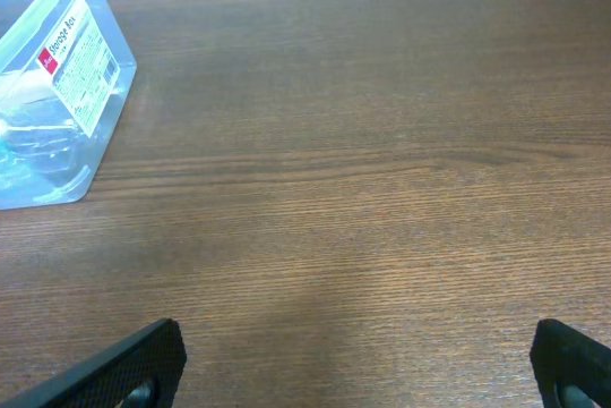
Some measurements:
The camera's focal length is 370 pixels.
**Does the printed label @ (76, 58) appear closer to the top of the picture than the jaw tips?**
yes

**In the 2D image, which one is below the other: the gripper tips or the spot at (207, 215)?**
the gripper tips

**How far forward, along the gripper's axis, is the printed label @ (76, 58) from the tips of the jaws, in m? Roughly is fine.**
approximately 0.18 m

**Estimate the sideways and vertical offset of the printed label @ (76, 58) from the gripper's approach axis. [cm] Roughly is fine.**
left 18 cm, up 6 cm

